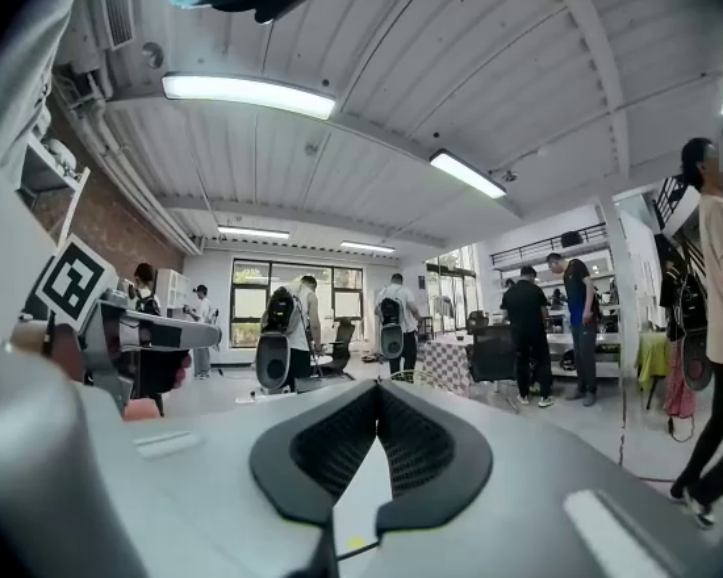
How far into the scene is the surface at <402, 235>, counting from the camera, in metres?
4.10 meters
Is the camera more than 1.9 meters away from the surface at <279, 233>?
yes
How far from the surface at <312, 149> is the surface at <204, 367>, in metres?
4.27 meters
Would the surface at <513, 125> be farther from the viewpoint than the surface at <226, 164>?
no
